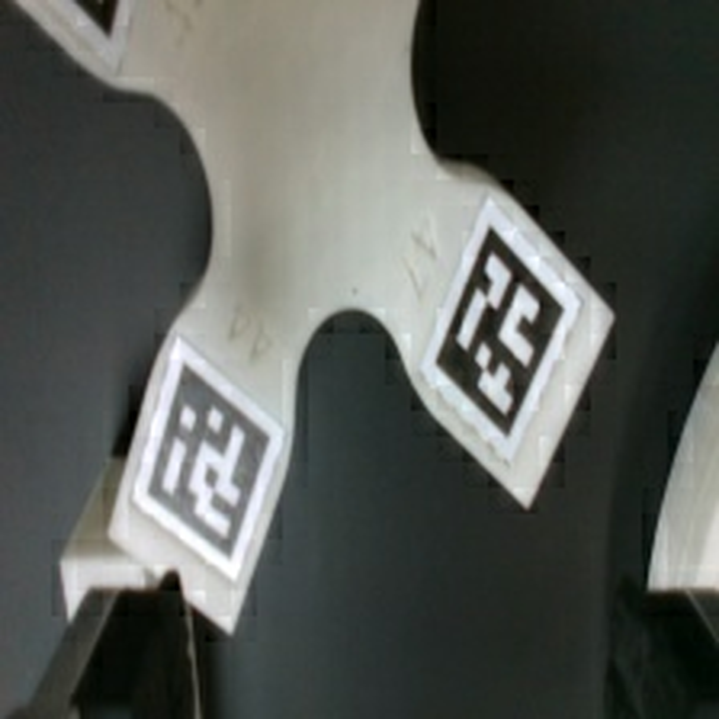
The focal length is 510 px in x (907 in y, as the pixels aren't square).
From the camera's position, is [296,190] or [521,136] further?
[521,136]

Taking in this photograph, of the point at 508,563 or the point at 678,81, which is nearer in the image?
the point at 678,81

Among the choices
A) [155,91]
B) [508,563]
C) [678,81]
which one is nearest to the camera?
[155,91]

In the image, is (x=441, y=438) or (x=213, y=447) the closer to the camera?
(x=213, y=447)

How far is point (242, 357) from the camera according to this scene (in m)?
0.11

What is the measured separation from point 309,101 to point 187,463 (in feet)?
0.17

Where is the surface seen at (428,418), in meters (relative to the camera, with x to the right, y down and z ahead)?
(0.020, 0.011, 0.156)

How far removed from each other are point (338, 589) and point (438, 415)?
7.1 centimetres

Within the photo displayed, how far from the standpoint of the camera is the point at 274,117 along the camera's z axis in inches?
3.83

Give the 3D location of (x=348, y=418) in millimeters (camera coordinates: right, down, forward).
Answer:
(-5, 11, 155)

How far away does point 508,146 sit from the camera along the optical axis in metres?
0.14

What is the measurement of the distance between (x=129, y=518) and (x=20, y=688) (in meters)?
0.09

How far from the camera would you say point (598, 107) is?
0.452ft

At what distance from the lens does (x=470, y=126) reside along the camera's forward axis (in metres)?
0.14

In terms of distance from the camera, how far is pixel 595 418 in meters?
0.16

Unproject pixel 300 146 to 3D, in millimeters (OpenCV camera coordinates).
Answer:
(-13, -23, 99)

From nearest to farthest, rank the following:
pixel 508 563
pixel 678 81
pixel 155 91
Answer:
pixel 155 91 → pixel 678 81 → pixel 508 563

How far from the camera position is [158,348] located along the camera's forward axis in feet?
0.48

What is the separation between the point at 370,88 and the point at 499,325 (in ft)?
0.13

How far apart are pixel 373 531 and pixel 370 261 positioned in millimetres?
74

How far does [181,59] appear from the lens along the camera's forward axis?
9.5cm

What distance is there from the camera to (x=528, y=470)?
11.5cm

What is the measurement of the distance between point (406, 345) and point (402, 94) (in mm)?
29
